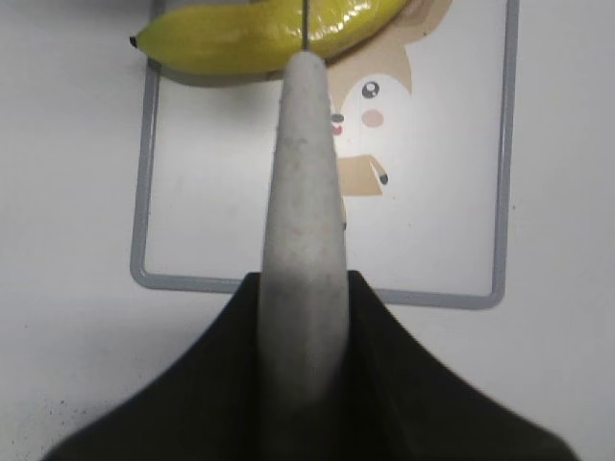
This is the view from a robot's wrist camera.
**Question:** Nearer to camera: the banana at 241,39, or the spot at pixel 516,84?
**Answer:** The banana at 241,39, I think.

**Question:** How far away does the spot at pixel 438,132 sit from the point where this was shot in m?
**Answer:** Maybe 0.299m.

**Question:** Tell which is farther away: the spot at pixel 303,361 or the spot at pixel 396,268.
**Answer:** Looks like the spot at pixel 396,268.

**Question:** How far from the camera would you say the spot at pixel 482,190 is in m?
**Answer:** Roughly 0.301m from the viewpoint.

**Question:** camera to the spot at pixel 14,260 distance pls
(in m)
**Answer:** 0.283m, roughly.

**Question:** I want to know how far the spot at pixel 479,52 is from the camera. (in m)
**Answer:** It's roughly 0.302m from the lens.

